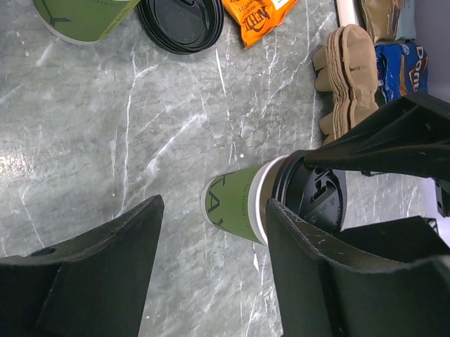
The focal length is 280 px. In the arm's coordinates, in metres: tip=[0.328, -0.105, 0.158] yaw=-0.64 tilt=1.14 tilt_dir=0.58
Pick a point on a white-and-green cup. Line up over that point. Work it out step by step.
White-and-green cup: pixel (235, 198)
Spot straight below the gripper: (128, 204)
Gap right in the image ≈ 0.075 m
Gap up in the image ≈ 0.007 m
Image right, in the arm's axes = (cos(yaw), sin(yaw)) = (cos(-0.64), sin(-0.64)) = (0.802, -0.597)
Image up, in the arm's axes = (-sin(yaw), cos(yaw)) = (0.597, 0.802)
Move = gap right × image right + gap up × image up = 0.075 × (0.802, -0.597) + 0.007 × (0.597, 0.802) = (0.064, -0.039) m
Target = tip + move = (0.328, -0.105) + (0.064, -0.039) = (0.392, -0.144) m
Length of the move = √(0.064² + (-0.039)²) = 0.075 m
Lined up already (within 0.02 m)? 0.075 ≥ 0.02, so no
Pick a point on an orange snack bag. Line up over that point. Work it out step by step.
Orange snack bag: pixel (258, 17)
Spot straight below the gripper: (128, 204)
Gap right in the image ≈ 0.144 m
Gap up in the image ≈ 0.249 m
Image right, in the arm's axes = (cos(yaw), sin(yaw)) = (cos(-0.64), sin(-0.64)) = (0.802, -0.597)
Image up, in the arm's axes = (-sin(yaw), cos(yaw)) = (0.597, 0.802)
Move = gap right × image right + gap up × image up = 0.144 × (0.802, -0.597) + 0.249 × (0.597, 0.802) = (0.264, 0.114) m
Target = tip + move = (0.328, -0.105) + (0.264, 0.114) = (0.592, 0.009) m
Length of the move = √(0.264² + 0.114²) = 0.288 m
Lined up already (within 0.02 m)? 0.288 ≥ 0.02, so no
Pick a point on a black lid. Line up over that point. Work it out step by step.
Black lid: pixel (185, 27)
Spot straight below the gripper: (128, 204)
Gap right in the image ≈ 0.038 m
Gap up in the image ≈ 0.188 m
Image right, in the arm's axes = (cos(yaw), sin(yaw)) = (cos(-0.64), sin(-0.64)) = (0.802, -0.597)
Image up, in the arm's axes = (-sin(yaw), cos(yaw)) = (0.597, 0.802)
Move = gap right × image right + gap up × image up = 0.038 × (0.802, -0.597) + 0.188 × (0.597, 0.802) = (0.143, 0.128) m
Target = tip + move = (0.328, -0.105) + (0.143, 0.128) = (0.471, 0.023) m
Length of the move = √(0.143² + 0.128²) = 0.192 m
Lined up already (within 0.02 m)? 0.192 ≥ 0.02, so no
